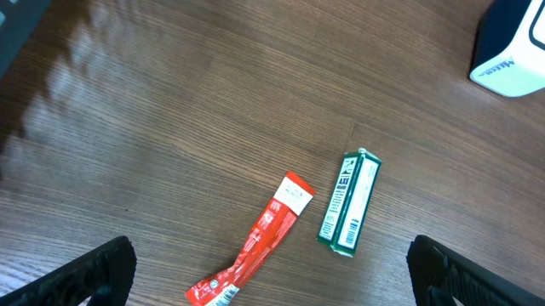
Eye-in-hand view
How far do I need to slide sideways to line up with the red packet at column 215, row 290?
50 millimetres left
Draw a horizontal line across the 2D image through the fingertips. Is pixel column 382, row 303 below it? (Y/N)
Y
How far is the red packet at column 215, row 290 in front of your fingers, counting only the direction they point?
around 91 millimetres
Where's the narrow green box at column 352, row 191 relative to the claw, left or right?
right
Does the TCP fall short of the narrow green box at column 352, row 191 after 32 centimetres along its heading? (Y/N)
N
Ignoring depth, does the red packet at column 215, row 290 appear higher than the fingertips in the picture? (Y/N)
N
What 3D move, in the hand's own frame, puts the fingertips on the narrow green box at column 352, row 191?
75 millimetres right, 74 millimetres down and 147 millimetres forward
